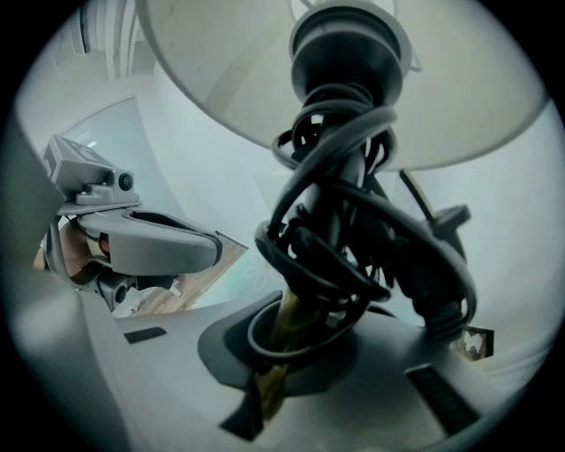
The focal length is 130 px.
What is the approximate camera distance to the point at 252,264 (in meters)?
0.418

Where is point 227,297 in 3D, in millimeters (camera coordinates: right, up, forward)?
(-161, -212, 340)

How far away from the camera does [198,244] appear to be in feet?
0.250

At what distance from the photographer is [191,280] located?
1377mm

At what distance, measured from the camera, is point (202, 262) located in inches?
3.21

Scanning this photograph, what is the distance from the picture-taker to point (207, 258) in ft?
0.276

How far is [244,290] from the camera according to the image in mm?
348

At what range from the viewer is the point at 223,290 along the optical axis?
0.361m

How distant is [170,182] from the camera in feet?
4.504

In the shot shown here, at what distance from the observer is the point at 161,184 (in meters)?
1.365
